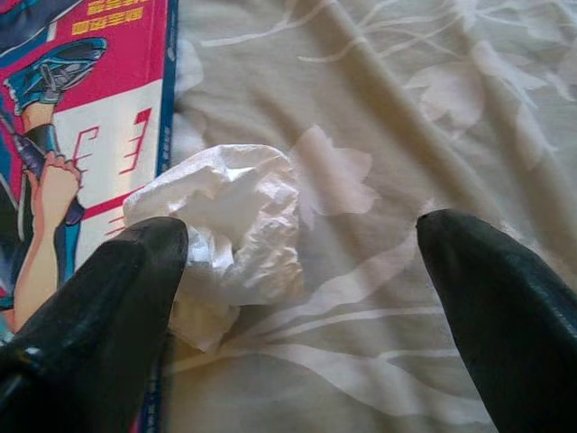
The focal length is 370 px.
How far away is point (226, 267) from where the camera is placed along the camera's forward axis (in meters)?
0.106

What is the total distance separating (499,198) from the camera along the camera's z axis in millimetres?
150

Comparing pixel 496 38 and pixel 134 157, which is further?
pixel 496 38

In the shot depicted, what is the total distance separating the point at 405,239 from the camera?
0.146 m

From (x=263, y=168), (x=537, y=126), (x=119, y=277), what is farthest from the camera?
(x=537, y=126)

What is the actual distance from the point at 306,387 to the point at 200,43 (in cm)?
14.9

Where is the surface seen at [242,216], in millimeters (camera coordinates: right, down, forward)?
(-14, 1, 110)

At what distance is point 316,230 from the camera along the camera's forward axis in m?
0.144

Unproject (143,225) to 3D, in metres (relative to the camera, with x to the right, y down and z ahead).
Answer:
(-0.036, 0.003, 0.090)

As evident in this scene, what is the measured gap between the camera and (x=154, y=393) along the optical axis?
11.6 centimetres

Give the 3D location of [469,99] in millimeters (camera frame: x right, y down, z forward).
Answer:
(83, -52, 163)

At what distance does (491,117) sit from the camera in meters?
0.161

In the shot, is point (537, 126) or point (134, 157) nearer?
point (134, 157)

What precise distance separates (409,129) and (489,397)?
4.44 inches

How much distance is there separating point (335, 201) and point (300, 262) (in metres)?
0.029

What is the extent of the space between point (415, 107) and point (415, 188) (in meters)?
0.037

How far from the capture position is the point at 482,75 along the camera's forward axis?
0.550 ft

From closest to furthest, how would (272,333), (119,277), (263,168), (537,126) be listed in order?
(119,277)
(263,168)
(272,333)
(537,126)

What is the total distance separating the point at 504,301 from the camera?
0.065 metres

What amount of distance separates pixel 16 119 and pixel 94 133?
2.9 cm

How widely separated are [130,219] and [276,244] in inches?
1.71

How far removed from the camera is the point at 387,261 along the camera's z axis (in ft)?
0.470

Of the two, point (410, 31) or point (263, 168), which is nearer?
point (263, 168)
